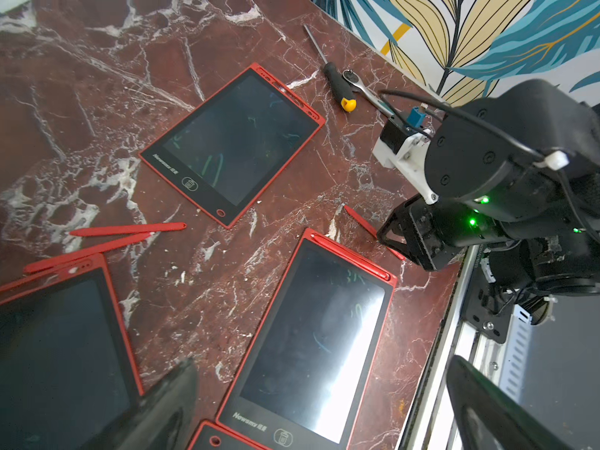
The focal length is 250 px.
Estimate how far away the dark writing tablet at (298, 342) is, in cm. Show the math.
Actual size ≈ 14.1 cm
Opposite edges: (260, 324), (367, 376)
Size in the image = √((367 − 260)² + (376 − 324)²) = 119 px
Depth = focal length × actual size / size in the image = 250 × 14.1 / 119 = 29.6 cm
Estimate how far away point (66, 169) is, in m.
0.294
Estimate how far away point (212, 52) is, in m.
0.394
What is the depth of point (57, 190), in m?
0.285
